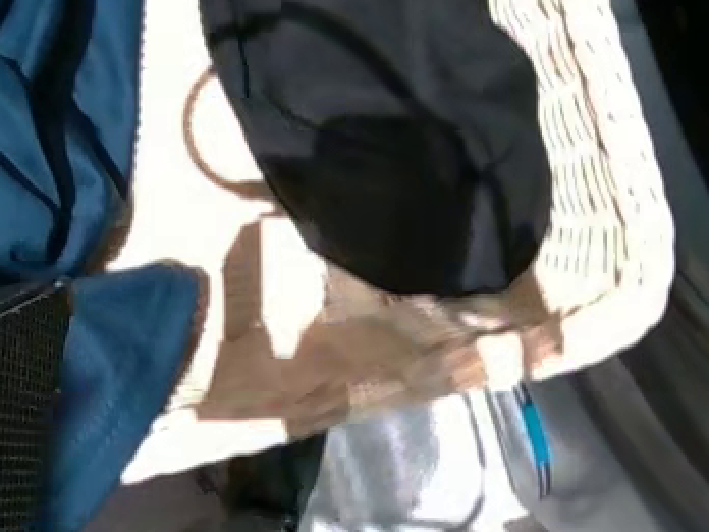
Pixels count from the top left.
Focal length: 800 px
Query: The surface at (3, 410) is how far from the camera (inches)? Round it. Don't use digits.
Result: three inches
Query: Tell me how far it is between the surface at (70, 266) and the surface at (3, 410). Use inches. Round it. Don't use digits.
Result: seven inches
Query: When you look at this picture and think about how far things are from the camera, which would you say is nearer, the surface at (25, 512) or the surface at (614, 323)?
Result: the surface at (25, 512)
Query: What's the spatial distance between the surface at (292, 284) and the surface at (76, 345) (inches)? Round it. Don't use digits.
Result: four inches
